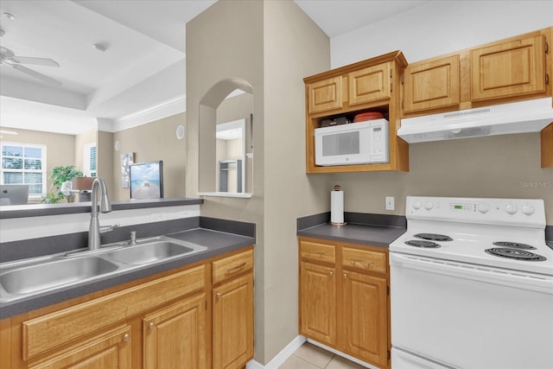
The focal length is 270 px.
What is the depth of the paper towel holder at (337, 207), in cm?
236.7
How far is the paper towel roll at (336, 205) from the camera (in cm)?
235.0
